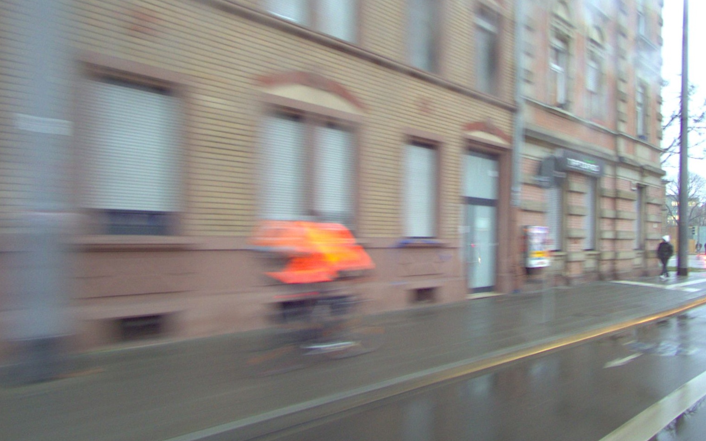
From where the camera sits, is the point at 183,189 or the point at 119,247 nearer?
the point at 119,247

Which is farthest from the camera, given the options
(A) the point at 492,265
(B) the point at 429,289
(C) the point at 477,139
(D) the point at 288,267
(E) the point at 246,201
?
(A) the point at 492,265

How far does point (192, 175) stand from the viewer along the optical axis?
639 centimetres

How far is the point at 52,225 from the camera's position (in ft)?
15.1

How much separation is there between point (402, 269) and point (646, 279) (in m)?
10.9

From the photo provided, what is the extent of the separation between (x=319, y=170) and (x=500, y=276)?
228 inches

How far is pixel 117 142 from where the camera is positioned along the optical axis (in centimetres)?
602

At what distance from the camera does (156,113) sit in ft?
20.7

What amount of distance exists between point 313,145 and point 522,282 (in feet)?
21.6

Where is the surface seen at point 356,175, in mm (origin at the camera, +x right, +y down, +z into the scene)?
(75, -777, 8276)

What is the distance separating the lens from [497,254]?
37.0ft

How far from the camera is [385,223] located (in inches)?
339

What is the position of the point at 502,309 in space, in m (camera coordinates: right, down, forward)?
(2.92, 1.67, 8.75)

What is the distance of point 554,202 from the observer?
13.2 meters

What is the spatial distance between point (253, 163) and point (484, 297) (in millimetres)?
6039

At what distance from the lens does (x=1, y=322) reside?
5000 millimetres

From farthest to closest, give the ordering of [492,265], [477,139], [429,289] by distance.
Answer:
1. [492,265]
2. [477,139]
3. [429,289]

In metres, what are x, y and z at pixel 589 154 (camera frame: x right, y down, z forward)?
(7.13, -1.92, 13.60)

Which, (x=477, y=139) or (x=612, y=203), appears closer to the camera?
(x=477, y=139)

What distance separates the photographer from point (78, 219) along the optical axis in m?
5.55

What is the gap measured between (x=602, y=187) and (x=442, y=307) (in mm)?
9023

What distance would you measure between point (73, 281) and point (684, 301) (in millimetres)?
12665

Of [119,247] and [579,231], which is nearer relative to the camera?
[119,247]
